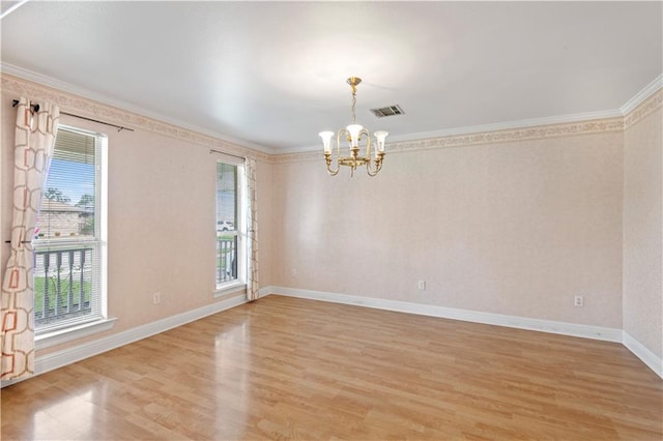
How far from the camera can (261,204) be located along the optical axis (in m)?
5.63

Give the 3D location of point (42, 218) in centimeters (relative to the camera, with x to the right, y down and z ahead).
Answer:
(-267, -1, 293)

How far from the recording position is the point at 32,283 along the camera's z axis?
2717 mm

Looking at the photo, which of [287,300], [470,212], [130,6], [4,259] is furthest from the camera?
[287,300]

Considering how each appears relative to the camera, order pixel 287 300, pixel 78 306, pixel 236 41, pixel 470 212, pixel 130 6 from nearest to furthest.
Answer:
pixel 130 6 < pixel 236 41 < pixel 78 306 < pixel 470 212 < pixel 287 300

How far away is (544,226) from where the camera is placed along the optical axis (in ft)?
13.0

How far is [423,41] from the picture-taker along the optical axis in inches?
86.5

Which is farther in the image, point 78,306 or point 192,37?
point 78,306

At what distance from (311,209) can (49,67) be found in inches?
145

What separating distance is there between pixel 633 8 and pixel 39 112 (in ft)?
14.4

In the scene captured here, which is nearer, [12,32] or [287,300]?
[12,32]

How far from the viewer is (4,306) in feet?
8.35

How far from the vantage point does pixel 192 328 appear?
4012 millimetres

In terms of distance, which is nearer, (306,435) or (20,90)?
(306,435)

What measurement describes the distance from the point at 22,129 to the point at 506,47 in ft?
12.7

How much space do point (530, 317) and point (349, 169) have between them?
10.7ft

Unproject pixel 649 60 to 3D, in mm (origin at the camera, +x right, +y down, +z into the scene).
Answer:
(2480, -1250, 2471)

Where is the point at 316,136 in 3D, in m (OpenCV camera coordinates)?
(-0.23, -1.28, 4.79)

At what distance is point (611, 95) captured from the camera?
3.18m

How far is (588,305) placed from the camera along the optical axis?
3.76 m

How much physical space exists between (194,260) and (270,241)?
1.70m

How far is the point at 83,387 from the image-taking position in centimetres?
260

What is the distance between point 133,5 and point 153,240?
2.66 meters
